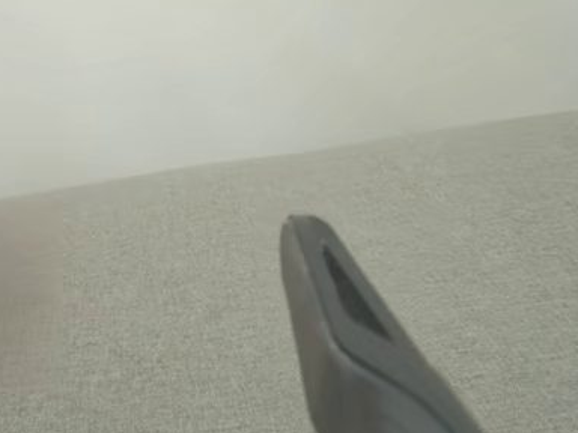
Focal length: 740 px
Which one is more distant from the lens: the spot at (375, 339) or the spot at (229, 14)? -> spot at (229, 14)
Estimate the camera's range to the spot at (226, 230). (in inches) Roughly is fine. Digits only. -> 15
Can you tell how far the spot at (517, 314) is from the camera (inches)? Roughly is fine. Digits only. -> 12
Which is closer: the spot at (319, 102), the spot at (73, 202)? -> spot at (73, 202)
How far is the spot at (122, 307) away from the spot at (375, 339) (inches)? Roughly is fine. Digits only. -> 10
